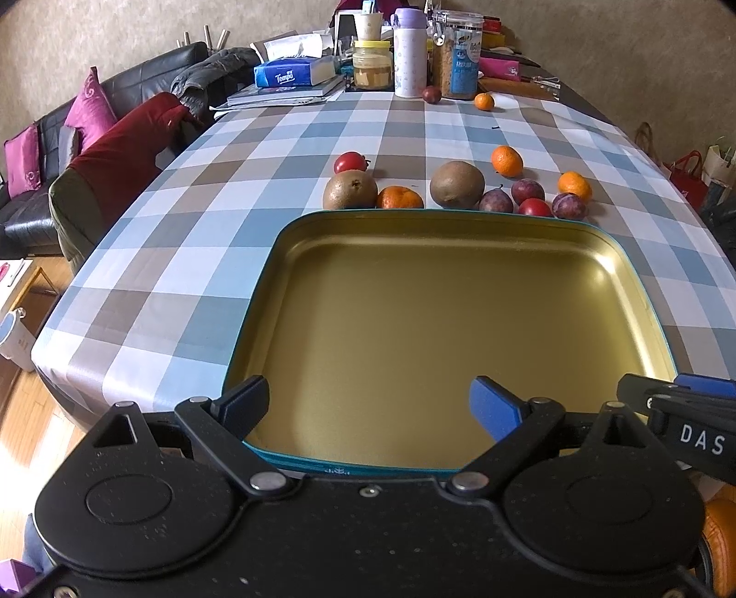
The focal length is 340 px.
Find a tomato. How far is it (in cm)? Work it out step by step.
Position in the image: (351, 160)
Edge pixels: (334, 163), (367, 160)
Size in pixels = sqrt((367 - 334)^2 + (163 - 160)^2) = 33 px
Real size ≈ 3.8 cm
Depth = focal length * real size / size in pixels = 340 * 3.8 / 33 = 39.2 cm
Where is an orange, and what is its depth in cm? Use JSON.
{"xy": [571, 181], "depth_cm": 32.2}
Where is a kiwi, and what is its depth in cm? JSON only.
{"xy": [458, 183], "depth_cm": 30.8}
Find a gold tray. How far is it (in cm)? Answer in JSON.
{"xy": [376, 314], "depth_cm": 26.0}
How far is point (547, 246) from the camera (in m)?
0.292
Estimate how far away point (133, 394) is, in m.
0.218
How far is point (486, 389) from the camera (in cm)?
11.6
